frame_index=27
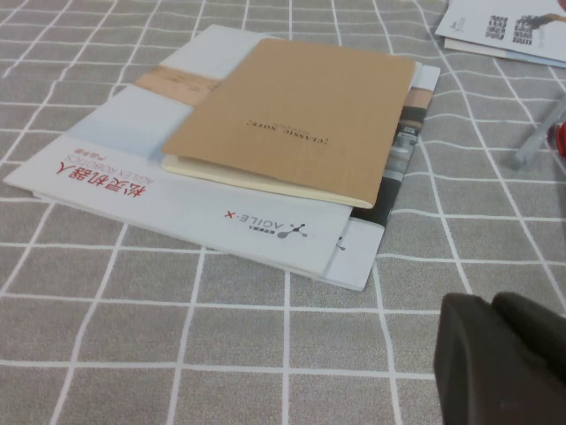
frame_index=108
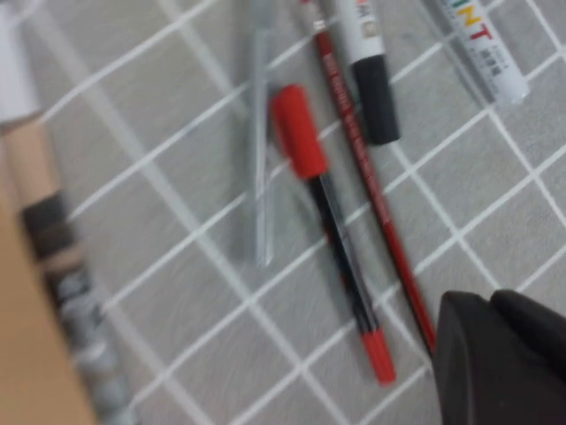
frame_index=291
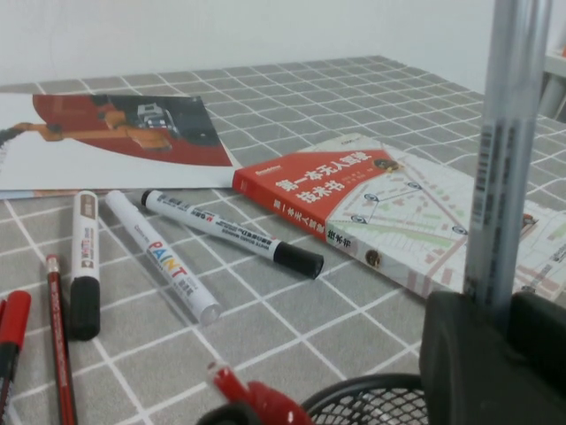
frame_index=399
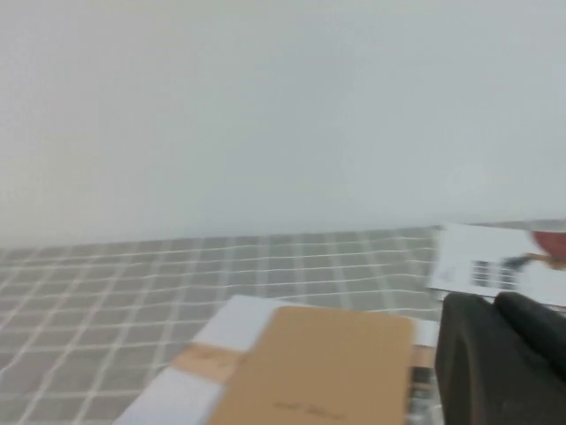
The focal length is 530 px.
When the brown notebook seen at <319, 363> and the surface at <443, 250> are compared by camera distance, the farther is the surface at <443, 250>.
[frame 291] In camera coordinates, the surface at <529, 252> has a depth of 391 mm.
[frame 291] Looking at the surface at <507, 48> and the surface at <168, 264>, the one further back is the surface at <168, 264>.
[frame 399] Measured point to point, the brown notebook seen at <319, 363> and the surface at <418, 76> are 421 mm apart.
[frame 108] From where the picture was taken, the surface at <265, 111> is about 242 mm away.
